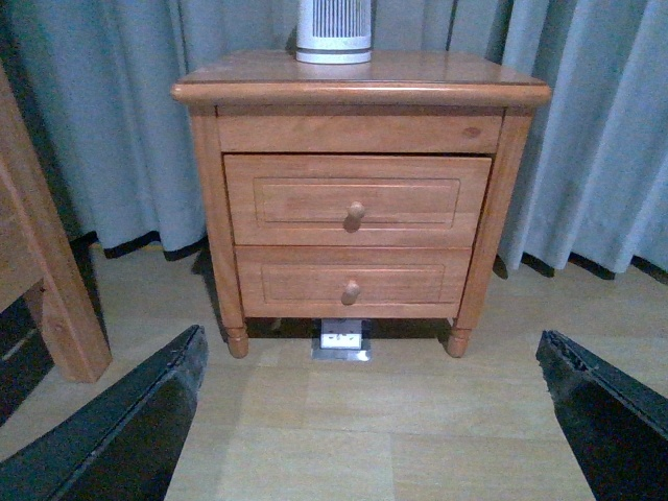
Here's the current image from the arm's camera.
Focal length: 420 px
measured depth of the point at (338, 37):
602mm
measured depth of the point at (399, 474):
596mm
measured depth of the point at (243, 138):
512mm
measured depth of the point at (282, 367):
764mm
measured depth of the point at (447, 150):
528mm
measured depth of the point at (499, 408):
689mm
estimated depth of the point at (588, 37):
723mm
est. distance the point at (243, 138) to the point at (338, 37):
228mm
